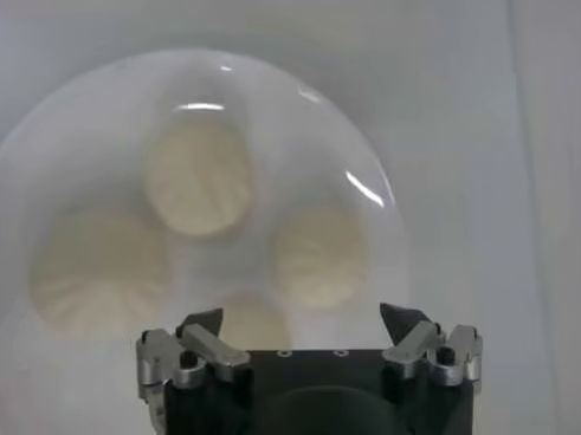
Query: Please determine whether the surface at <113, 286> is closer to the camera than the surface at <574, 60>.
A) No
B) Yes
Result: B
